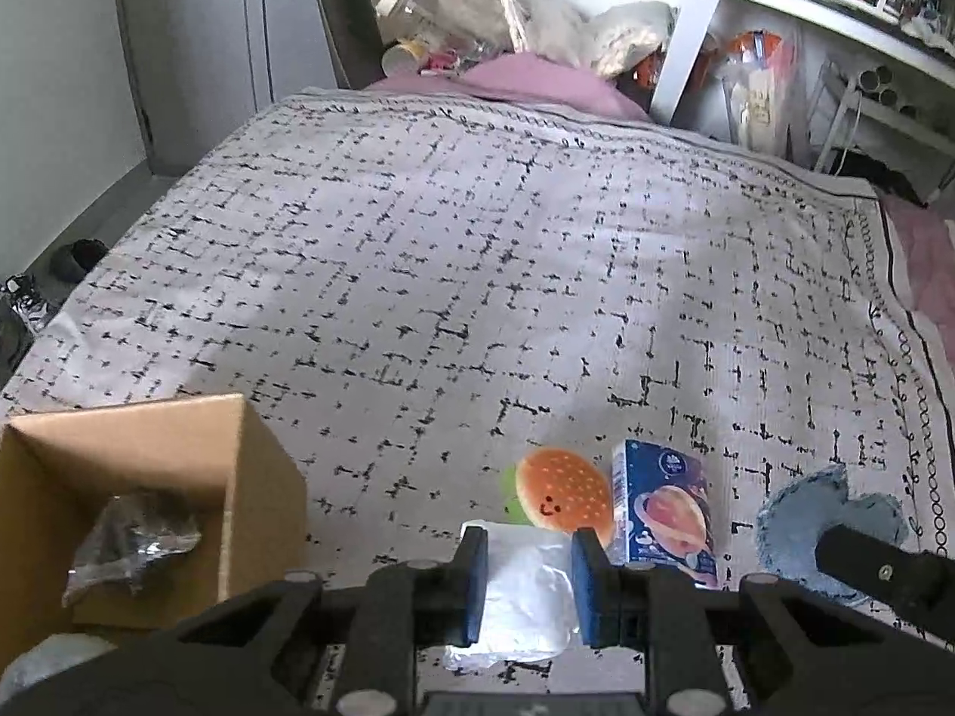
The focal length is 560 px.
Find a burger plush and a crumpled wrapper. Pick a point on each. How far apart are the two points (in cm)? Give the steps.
Burger plush: pixel (565, 490), depth ~ 25.9 cm
Crumpled wrapper: pixel (133, 542), depth ~ 20.2 cm
Offset across the image ~ 19.8 cm
Depth offset = 25.9 - 20.2 = 5.7 cm
Straight-line distance = sqrt(offset across the image**2 + depth offset**2) = sqrt(19.8**2 + 5.7**2) = 20.6 cm
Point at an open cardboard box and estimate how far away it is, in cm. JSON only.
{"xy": [260, 477], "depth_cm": 20.7}
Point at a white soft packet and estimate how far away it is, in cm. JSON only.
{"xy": [520, 602], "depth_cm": 13.1}
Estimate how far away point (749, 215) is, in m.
0.499
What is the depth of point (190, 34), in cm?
98.2
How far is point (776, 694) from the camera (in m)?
0.058
